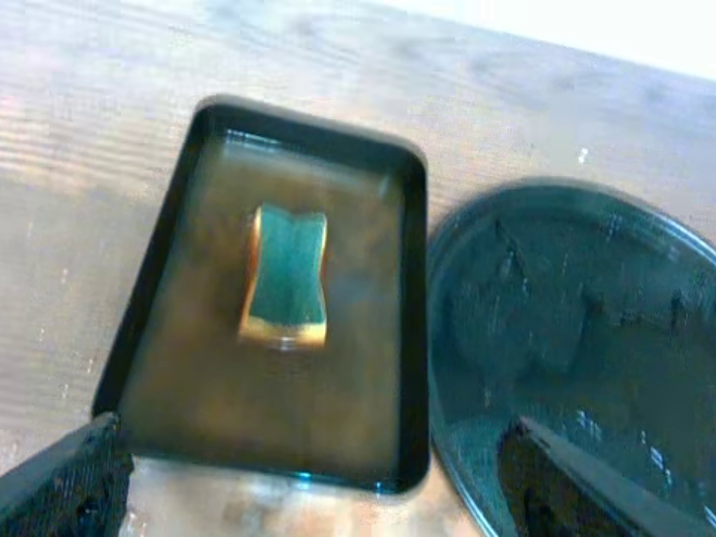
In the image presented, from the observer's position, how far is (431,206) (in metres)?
0.426

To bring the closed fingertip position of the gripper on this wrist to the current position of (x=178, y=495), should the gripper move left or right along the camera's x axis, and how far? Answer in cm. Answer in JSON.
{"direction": "left", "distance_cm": 9.2}

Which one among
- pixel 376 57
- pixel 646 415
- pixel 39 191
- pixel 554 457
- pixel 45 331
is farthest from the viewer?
pixel 376 57

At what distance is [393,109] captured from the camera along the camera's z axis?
47.7 centimetres

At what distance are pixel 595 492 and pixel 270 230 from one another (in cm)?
28.3

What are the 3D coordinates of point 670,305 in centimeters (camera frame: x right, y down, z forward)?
(27.1, 3.2, 44.4)

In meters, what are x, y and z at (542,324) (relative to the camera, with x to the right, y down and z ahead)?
(0.144, 0.044, 0.394)

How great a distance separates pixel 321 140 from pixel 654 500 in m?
0.370

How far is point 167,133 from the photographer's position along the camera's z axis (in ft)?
1.264

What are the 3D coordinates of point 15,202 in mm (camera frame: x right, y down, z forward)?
(-241, -47, 319)

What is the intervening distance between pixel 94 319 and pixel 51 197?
0.339 ft

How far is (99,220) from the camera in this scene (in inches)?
13.01

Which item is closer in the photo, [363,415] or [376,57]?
[363,415]

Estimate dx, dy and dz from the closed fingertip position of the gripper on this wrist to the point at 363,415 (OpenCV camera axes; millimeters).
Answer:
(12, 61, 220)

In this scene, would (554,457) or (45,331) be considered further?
(45,331)

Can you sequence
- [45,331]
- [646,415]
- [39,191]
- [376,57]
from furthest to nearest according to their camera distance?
1. [376,57]
2. [646,415]
3. [39,191]
4. [45,331]

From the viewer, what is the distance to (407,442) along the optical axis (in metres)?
0.308

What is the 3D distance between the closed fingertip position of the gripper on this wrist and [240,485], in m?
0.212

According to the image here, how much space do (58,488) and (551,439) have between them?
0.079 m

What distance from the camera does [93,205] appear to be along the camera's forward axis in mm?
335

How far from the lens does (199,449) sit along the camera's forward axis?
10.87 inches

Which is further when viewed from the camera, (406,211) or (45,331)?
(406,211)

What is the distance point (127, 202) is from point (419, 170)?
0.754 feet

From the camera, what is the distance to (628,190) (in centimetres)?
51.4

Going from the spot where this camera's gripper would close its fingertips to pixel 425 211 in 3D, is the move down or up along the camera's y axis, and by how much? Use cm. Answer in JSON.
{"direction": "up", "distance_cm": 7.8}

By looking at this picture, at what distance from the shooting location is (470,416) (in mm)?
337

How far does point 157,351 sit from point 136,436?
5.2 centimetres
